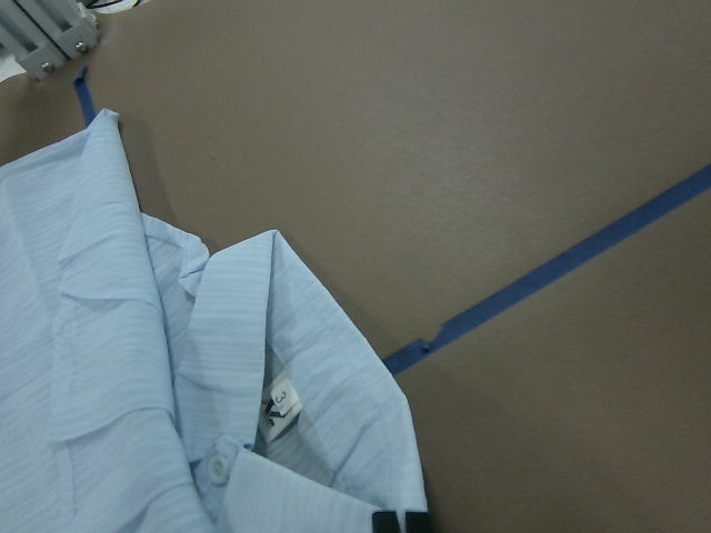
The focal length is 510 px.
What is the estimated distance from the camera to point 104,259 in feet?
1.015

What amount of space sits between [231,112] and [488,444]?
0.272m

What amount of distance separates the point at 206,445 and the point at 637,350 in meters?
0.196

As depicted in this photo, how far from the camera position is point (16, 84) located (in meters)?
0.447

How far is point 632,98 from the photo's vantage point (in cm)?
27.5

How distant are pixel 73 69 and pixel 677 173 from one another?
450 mm

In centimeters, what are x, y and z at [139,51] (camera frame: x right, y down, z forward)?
(-17.9, -17.6, 42.3)

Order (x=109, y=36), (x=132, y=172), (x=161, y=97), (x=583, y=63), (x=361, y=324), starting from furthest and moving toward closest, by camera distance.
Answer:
(x=109, y=36) > (x=161, y=97) > (x=132, y=172) > (x=583, y=63) > (x=361, y=324)

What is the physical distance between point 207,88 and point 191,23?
0.277ft

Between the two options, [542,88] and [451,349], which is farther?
[542,88]

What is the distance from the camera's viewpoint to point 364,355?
0.758ft

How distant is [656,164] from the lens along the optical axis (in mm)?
254

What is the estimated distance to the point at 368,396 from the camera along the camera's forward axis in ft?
0.724

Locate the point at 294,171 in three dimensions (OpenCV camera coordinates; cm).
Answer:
(-3.8, -5.8, 31.8)

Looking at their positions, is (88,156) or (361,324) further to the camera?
(88,156)

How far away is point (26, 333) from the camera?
0.313m

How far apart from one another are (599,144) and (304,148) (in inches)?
6.66

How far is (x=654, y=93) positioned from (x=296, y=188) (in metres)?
0.204

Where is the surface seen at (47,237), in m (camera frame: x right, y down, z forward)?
(-0.209, -0.019, 0.347)

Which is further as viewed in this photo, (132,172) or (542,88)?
(132,172)

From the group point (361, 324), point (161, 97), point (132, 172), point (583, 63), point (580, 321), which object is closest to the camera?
point (580, 321)

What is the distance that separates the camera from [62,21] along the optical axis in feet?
1.343

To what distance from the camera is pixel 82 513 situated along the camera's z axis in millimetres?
230
